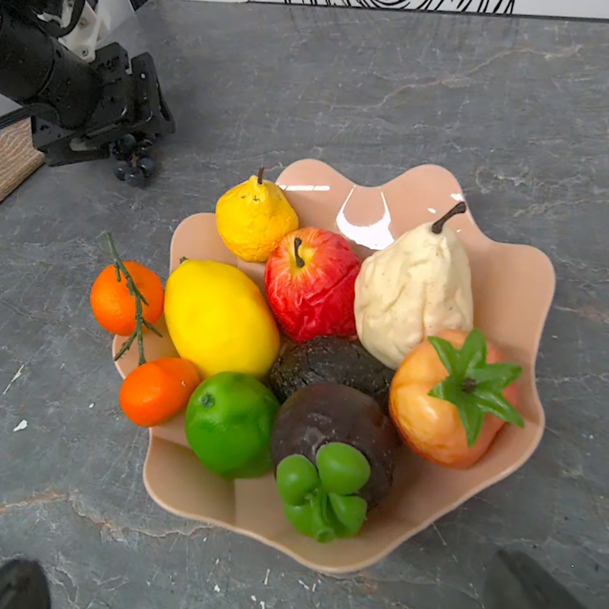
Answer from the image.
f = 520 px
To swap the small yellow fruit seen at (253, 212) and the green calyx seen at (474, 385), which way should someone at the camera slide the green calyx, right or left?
Left
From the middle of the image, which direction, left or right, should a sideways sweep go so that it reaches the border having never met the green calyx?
Left
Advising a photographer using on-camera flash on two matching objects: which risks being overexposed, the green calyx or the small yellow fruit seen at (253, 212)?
The green calyx
